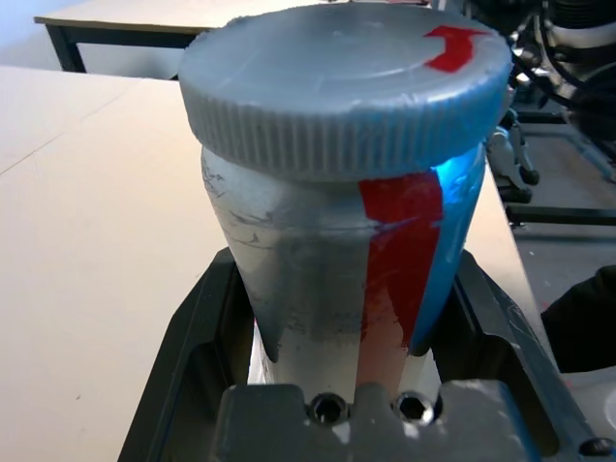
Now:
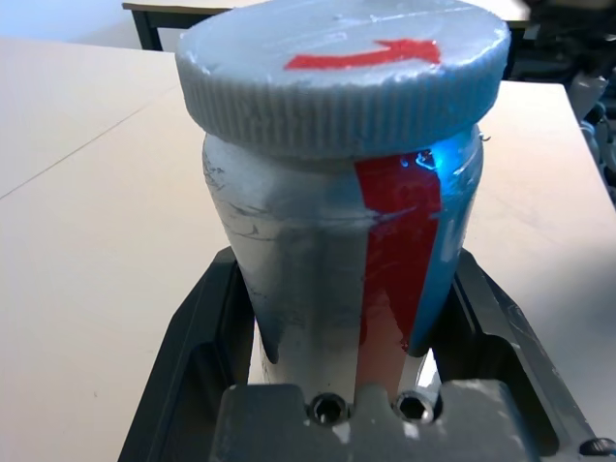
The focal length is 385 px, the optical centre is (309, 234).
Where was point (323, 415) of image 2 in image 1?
on the gripper
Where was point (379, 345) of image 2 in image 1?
on the gripper
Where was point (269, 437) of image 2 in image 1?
on the gripper
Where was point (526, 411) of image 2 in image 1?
on the gripper
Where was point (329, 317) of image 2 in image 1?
on the gripper
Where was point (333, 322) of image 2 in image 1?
on the gripper
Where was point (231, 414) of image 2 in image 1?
on the gripper
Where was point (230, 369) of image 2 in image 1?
on the gripper
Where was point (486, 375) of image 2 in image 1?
on the gripper
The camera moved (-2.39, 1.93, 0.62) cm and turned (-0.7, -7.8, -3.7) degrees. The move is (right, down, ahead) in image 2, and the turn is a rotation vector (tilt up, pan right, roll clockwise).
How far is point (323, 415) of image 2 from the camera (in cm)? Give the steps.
Match in image 1: it moves with the camera, so can't triangulate
Estimated depth ≈ 6.9 cm
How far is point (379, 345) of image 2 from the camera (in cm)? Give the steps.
Match in image 1: it moves with the camera, so can't triangulate
Estimated depth ≈ 9.2 cm
